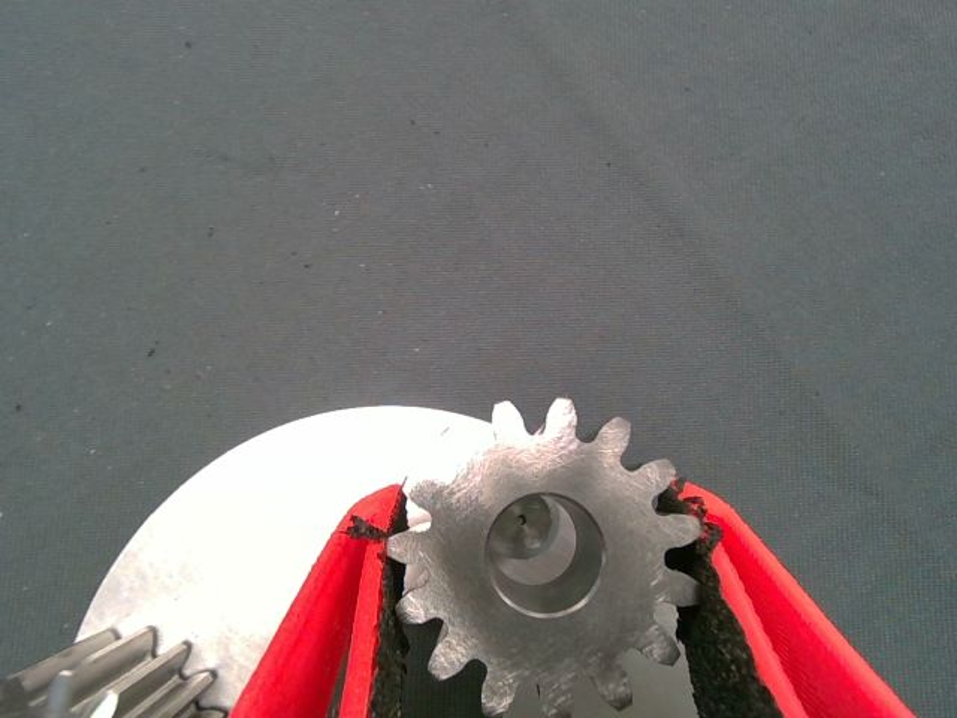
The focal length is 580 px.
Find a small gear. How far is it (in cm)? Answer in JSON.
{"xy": [536, 564], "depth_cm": 7.9}
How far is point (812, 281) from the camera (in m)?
0.148
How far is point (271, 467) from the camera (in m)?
0.129
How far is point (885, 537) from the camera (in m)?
0.140
